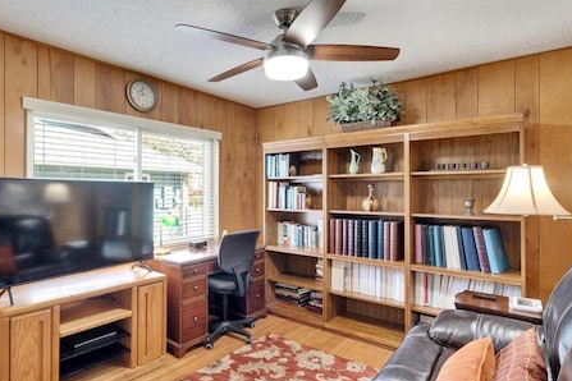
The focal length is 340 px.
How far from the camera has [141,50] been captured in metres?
2.57

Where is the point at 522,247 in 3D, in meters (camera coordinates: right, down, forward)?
(1.65, 0.40, 2.45)

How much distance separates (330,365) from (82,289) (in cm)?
188

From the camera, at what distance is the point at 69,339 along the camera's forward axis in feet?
7.56

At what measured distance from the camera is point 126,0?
1901 mm

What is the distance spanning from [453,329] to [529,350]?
2.19 feet

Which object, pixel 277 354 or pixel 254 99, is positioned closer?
pixel 277 354

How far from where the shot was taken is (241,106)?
13.5ft

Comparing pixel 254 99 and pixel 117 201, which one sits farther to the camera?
pixel 254 99

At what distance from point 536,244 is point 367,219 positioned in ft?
4.36

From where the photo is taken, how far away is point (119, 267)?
2.82 metres

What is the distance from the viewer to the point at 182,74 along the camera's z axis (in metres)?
3.10

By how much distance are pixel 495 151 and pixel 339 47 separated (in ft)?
5.61

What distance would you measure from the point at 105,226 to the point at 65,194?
0.36 m

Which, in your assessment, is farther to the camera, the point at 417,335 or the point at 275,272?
the point at 275,272

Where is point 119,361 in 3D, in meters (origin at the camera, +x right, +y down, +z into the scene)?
(-1.24, 1.27, 2.51)

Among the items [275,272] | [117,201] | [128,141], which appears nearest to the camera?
[117,201]

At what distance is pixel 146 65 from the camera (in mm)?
2882

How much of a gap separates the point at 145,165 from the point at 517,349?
301 centimetres

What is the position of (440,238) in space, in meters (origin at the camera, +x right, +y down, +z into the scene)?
(1.26, 0.39, 2.83)

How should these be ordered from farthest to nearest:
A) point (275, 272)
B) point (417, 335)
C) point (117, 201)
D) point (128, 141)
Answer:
point (275, 272) → point (128, 141) → point (117, 201) → point (417, 335)

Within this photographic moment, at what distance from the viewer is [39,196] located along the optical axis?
7.01 feet

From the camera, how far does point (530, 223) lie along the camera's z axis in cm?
266
